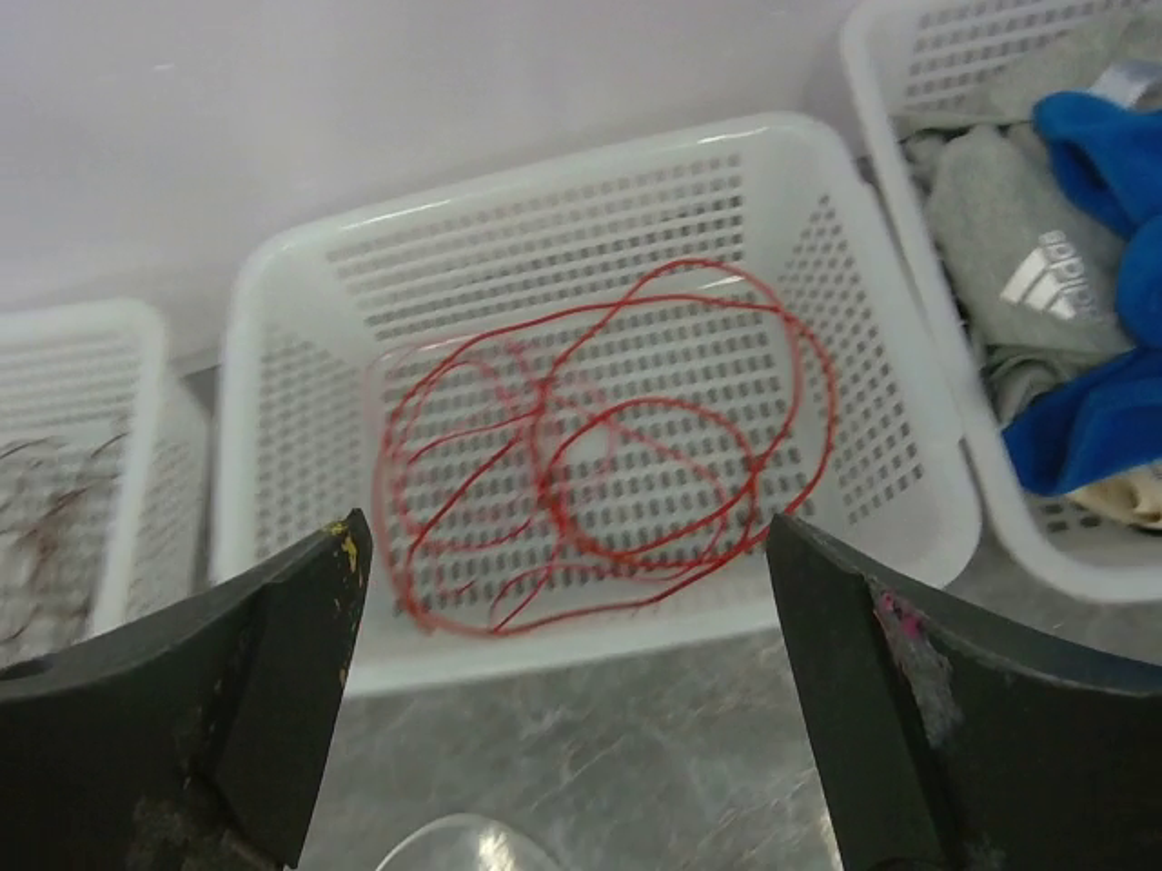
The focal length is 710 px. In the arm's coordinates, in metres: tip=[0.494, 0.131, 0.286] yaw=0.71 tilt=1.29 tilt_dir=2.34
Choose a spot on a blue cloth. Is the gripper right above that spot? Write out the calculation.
Blue cloth: at (1092, 430)
Where the gripper would land: (644, 643)
Offset right in the image ~ 0.203 m
Offset up in the image ~ 0.089 m
Image right, in the arm's axes = (cos(yaw), sin(yaw)) = (cos(0.71), sin(0.71)) = (0.758, 0.652)
Image up, in the arm's axes = (-sin(yaw), cos(yaw)) = (-0.652, 0.758)
Move = offset right * image right + offset up * image up = 0.203 * (0.758, 0.652) + 0.089 * (-0.652, 0.758) = (0.096, 0.200) m
New position = tip + move = (0.494, 0.131) + (0.096, 0.200) = (0.590, 0.331) m
Length of the move = sqrt(0.096**2 + 0.200**2) = 0.222 m
Lined up (within 0.02 m)? 0.222 >= 0.02, so no
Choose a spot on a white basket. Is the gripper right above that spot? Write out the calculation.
White basket: at (765, 195)
Where the gripper would land: (644, 643)
Offset right in the image ~ 0.079 m
Offset up in the image ~ 0.256 m
Image right, in the arm's axes = (cos(yaw), sin(yaw)) = (cos(0.71), sin(0.71)) = (0.758, 0.652)
Image up, in the arm's axes = (-sin(yaw), cos(yaw)) = (-0.652, 0.758)
Move = offset right * image right + offset up * image up = 0.079 * (0.758, 0.652) + 0.256 * (-0.652, 0.758) = (-0.107, 0.246) m
New position = tip + move = (0.494, 0.131) + (-0.107, 0.246) = (0.387, 0.377) m
Length of the move = sqrt((-0.107)**2 + 0.246**2) = 0.268 m
Lined up (within 0.02 m)? 0.268 >= 0.02, so no
